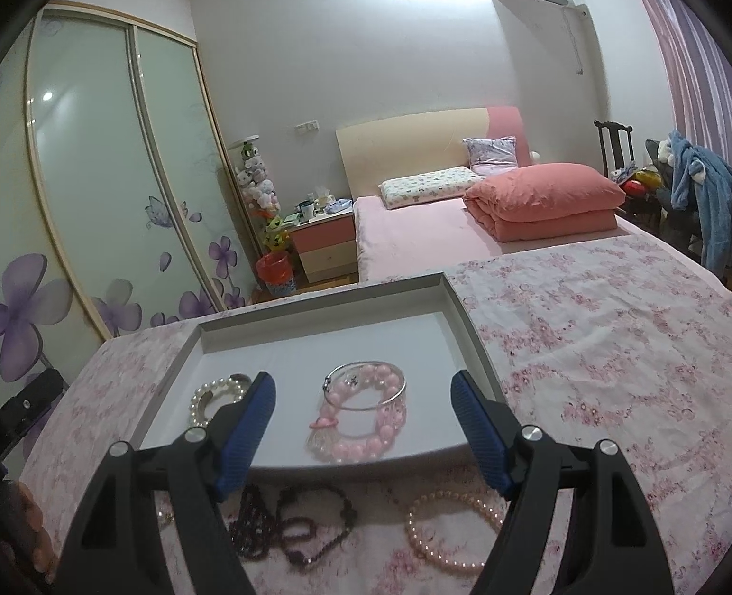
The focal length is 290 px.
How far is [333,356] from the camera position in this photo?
0.941ft

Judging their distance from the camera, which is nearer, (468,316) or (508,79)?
(468,316)

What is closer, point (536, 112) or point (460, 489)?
point (460, 489)

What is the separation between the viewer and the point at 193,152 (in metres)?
1.468

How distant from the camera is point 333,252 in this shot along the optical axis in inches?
78.37

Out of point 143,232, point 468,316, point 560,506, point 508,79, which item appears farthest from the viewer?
point 508,79

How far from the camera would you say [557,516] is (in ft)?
0.353

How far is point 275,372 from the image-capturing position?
0.284 m

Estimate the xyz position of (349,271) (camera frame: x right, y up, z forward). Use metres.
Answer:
(-0.116, 0.183, 2.063)

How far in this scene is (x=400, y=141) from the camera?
1871 mm

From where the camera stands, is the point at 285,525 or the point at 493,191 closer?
the point at 285,525

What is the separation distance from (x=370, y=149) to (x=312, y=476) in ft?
6.882

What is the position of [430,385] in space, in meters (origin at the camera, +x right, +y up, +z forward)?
(0.053, -0.072, 0.229)

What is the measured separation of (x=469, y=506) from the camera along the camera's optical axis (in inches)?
5.34

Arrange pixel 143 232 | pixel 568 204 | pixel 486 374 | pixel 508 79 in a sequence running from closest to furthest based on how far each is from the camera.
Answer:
pixel 486 374 < pixel 568 204 < pixel 143 232 < pixel 508 79

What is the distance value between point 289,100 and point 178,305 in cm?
160.6

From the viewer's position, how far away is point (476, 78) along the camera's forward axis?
1.642 m

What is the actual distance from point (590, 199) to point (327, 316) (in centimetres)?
119.9

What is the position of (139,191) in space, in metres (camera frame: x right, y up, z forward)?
(-1.085, 0.513, 1.015)

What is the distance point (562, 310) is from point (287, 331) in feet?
1.024

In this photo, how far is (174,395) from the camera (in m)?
0.266

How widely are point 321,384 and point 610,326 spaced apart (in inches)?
11.62

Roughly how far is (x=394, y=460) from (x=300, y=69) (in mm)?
2342
